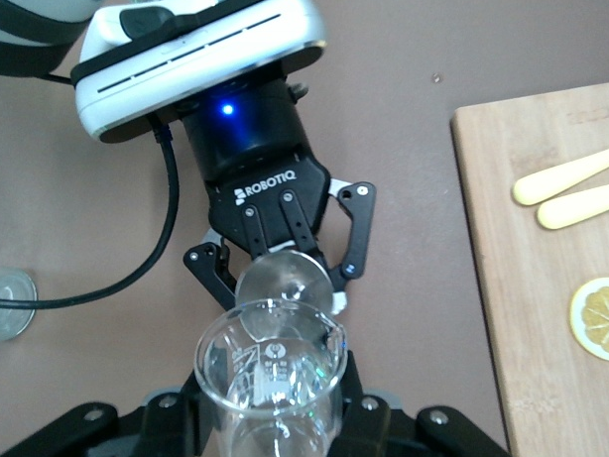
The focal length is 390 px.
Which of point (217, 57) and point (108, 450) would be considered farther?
point (217, 57)

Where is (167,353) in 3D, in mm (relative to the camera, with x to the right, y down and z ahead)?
(-123, 112, 342)

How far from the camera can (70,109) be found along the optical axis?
16.00 inches

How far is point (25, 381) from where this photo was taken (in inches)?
14.14

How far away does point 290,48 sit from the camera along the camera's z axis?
0.585 ft

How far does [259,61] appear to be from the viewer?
0.181 metres

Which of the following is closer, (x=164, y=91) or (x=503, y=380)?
(x=164, y=91)

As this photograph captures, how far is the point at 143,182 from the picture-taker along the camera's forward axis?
37.6cm

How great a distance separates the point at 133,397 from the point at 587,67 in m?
0.490

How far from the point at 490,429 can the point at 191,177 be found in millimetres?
332

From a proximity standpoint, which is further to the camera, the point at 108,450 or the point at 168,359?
the point at 168,359

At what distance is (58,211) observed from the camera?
0.386 meters

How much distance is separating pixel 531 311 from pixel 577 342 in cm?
3.7

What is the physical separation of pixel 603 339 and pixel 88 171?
1.542 ft

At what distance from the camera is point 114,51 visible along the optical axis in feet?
0.585

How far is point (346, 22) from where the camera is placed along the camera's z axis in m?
0.372

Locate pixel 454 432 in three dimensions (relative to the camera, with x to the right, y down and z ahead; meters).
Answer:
(0.040, 0.054, 0.100)

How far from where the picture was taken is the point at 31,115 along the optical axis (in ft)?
1.356

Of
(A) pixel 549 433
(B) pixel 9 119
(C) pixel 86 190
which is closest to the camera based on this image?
(A) pixel 549 433

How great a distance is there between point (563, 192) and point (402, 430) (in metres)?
0.266

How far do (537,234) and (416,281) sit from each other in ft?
0.323

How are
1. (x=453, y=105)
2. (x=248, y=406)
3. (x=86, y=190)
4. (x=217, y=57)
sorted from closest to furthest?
(x=248, y=406) < (x=217, y=57) < (x=453, y=105) < (x=86, y=190)

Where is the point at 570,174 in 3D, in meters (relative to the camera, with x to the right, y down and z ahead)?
(0.204, -0.041, 0.291)
